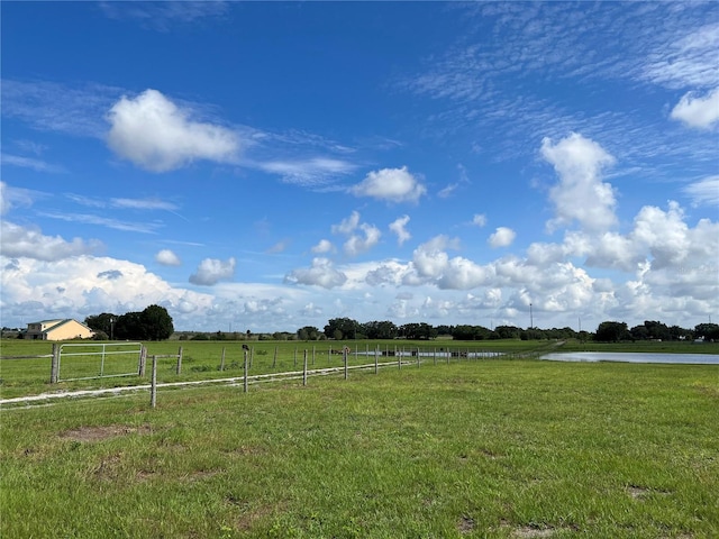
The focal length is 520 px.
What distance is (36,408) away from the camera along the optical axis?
52.1 ft

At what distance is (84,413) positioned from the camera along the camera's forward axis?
46.3 ft

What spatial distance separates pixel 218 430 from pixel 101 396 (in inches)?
394

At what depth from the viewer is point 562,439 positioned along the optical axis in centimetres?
1157

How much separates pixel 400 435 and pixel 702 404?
43.0 ft

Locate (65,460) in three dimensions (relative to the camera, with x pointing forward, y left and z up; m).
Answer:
(9.20, 5.18, -3.38)

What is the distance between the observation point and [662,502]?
7199 mm

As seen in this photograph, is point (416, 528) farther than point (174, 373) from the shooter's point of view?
No

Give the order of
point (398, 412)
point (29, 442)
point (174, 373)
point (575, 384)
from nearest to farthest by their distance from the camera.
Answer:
1. point (29, 442)
2. point (398, 412)
3. point (575, 384)
4. point (174, 373)

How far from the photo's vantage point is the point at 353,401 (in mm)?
17750

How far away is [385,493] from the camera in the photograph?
761cm

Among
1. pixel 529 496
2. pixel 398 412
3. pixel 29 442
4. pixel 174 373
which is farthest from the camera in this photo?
pixel 174 373

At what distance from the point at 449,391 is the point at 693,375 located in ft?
85.3

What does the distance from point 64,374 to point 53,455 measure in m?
24.8

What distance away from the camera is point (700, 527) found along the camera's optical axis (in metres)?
6.30

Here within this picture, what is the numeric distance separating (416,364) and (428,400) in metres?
33.4

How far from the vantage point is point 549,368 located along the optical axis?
45.2 m

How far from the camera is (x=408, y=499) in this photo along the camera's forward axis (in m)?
7.35

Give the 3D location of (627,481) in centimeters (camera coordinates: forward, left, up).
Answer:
(832, -428, -338)

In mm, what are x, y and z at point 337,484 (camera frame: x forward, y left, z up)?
(8008, 337, -3305)

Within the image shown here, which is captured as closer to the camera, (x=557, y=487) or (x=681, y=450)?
(x=557, y=487)

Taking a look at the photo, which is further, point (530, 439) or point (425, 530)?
point (530, 439)

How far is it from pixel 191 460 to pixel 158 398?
9.95 m
